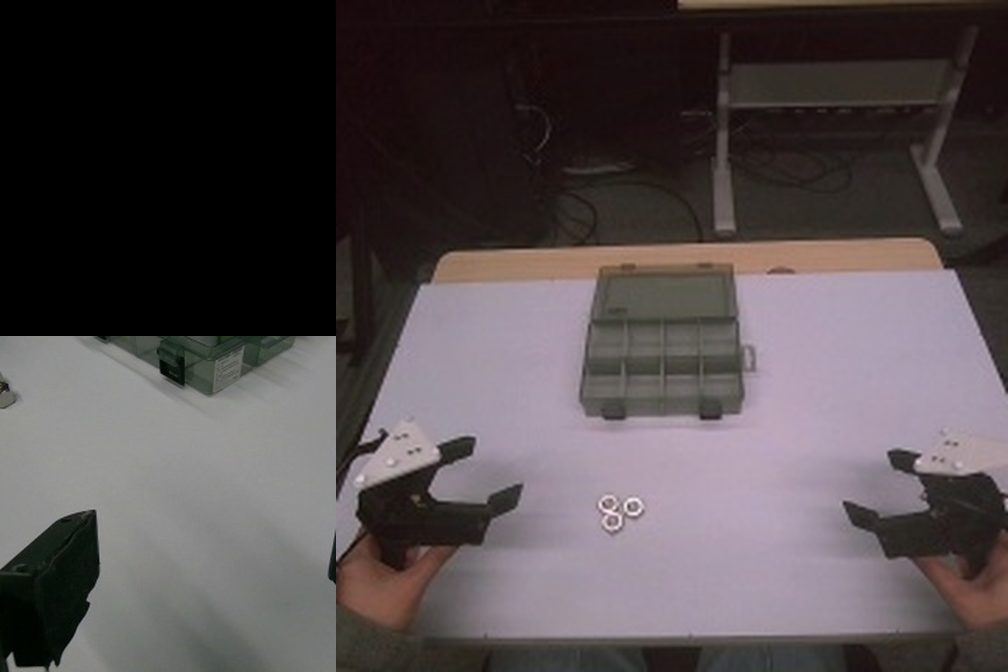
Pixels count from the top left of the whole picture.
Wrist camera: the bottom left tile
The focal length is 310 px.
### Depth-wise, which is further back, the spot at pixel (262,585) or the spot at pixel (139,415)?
The spot at pixel (139,415).

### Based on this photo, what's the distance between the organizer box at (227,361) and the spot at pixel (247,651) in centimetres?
Around 20.8 centimetres.

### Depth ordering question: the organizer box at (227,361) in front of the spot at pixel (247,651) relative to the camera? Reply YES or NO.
NO.

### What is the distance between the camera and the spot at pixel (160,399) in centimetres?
Around 25.5 centimetres.

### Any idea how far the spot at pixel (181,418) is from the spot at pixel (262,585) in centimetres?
Around 14.4 centimetres.

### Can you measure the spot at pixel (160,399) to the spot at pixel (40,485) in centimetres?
Around 11.8 centimetres.

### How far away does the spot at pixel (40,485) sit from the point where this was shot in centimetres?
Around 20.9 centimetres.

